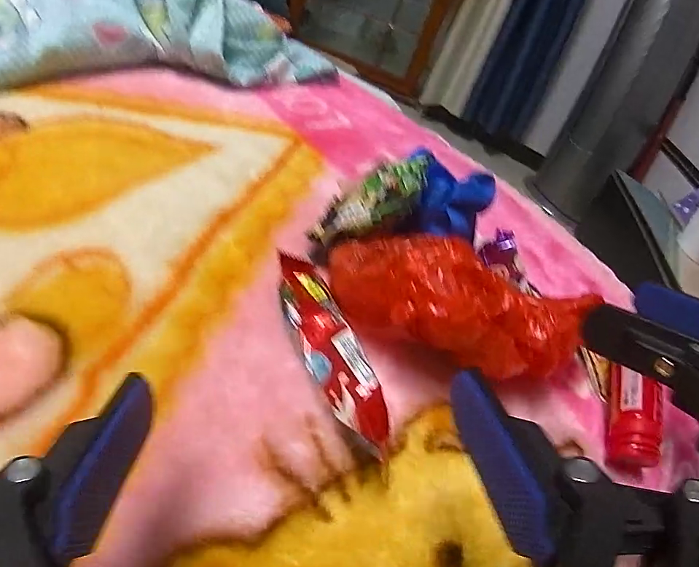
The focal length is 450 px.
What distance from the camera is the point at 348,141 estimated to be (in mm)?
350

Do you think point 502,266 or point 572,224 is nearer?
point 502,266

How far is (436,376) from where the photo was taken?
20.5 cm

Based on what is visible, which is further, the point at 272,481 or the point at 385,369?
the point at 385,369

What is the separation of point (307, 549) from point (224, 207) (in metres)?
0.179

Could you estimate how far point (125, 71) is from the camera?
32.7cm

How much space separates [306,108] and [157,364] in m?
0.290

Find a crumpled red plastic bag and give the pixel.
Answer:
[451, 305]

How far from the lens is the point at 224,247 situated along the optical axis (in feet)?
0.711

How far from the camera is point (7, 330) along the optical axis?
0.139 meters

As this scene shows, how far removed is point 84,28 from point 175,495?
1.170 feet

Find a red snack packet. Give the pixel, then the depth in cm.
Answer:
[334,356], 17.5 cm

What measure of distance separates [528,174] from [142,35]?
208.2 cm

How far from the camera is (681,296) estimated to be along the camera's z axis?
180 millimetres

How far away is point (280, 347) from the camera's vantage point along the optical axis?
18.6 centimetres

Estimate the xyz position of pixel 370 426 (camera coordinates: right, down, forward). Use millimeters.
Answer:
(8, 50, 153)

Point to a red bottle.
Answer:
(634, 415)

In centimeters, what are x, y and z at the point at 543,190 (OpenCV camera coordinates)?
(88.3, -40.8, 186.5)

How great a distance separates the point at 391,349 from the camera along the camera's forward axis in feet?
0.679
